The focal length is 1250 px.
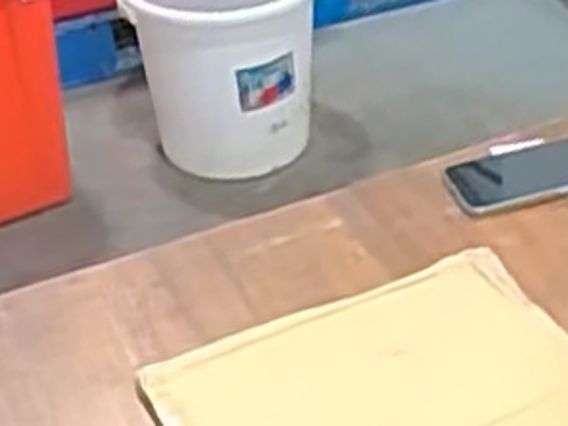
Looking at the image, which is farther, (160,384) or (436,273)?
(436,273)

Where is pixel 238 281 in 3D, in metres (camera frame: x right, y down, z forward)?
(-0.038, 0.057, 1.071)

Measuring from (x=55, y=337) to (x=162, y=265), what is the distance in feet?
0.380

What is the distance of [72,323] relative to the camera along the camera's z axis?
101.3 cm

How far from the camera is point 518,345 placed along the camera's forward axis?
0.989 meters

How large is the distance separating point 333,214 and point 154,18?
1.489 m

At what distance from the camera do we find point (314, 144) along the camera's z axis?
286.4cm

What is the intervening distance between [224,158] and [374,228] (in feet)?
5.498

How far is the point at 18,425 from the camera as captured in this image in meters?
0.931

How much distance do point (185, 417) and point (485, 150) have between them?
0.518 metres

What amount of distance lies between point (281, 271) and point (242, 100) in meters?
1.695

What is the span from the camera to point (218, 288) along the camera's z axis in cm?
106.6

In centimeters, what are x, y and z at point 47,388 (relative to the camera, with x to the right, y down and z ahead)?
(-17.6, 13.0, 95.6)

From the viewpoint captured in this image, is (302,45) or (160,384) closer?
(160,384)

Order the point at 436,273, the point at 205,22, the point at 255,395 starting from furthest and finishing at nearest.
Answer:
the point at 205,22
the point at 436,273
the point at 255,395

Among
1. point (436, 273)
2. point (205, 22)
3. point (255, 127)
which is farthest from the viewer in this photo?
point (255, 127)

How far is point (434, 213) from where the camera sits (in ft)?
3.862

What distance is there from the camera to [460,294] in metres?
1.043

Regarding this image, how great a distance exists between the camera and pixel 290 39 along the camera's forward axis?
8.774 ft

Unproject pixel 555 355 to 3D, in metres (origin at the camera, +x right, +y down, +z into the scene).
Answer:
(0.213, 0.111, 0.982)

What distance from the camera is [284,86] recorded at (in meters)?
2.733

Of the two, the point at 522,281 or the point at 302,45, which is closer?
the point at 522,281

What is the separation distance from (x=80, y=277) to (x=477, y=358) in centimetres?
33.7
